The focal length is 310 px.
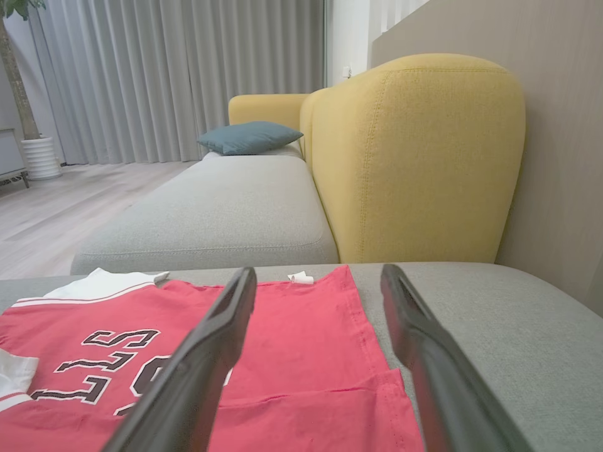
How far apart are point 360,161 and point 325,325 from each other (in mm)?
331

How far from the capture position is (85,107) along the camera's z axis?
3.492 metres

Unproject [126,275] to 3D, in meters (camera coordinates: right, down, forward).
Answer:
(-0.251, 0.072, 0.449)

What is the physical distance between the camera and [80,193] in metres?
2.458

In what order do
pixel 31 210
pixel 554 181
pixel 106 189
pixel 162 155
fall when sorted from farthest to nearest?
pixel 162 155 → pixel 106 189 → pixel 31 210 → pixel 554 181

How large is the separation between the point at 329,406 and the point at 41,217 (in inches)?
92.52

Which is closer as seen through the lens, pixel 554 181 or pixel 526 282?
pixel 526 282

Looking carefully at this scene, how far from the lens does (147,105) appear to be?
3.519 meters

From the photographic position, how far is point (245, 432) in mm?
200

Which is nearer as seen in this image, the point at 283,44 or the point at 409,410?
the point at 409,410

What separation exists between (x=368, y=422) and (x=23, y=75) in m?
4.240

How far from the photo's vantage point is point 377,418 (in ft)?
0.662

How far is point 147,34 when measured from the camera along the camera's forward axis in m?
3.301

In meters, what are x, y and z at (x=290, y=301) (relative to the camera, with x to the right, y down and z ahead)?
(-0.013, 0.089, 0.359)

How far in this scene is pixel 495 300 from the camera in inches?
14.62

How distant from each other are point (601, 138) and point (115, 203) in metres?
2.435

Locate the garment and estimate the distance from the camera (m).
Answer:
(301, 339), 0.295 m

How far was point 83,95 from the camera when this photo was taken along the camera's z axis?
11.338 ft
